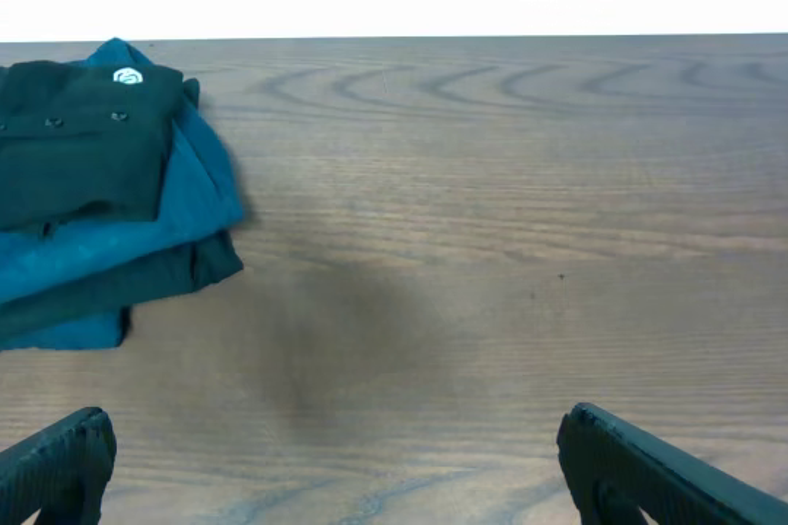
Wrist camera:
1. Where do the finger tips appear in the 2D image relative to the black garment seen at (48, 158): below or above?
Below
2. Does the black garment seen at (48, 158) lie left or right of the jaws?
Left
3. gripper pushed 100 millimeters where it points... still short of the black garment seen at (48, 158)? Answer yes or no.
Yes
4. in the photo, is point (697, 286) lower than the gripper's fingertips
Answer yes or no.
No
